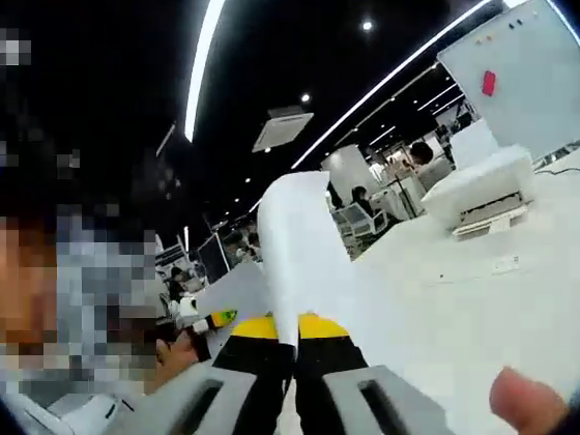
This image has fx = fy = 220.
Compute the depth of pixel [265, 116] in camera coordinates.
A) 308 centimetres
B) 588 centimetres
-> A) 308 centimetres
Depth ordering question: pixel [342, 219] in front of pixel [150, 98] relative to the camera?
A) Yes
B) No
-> B) No
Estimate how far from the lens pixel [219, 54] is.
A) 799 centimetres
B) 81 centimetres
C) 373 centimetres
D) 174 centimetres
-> D) 174 centimetres
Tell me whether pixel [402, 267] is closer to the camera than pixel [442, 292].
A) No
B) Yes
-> A) No
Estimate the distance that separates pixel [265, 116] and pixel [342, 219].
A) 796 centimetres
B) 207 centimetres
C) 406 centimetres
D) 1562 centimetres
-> B) 207 centimetres
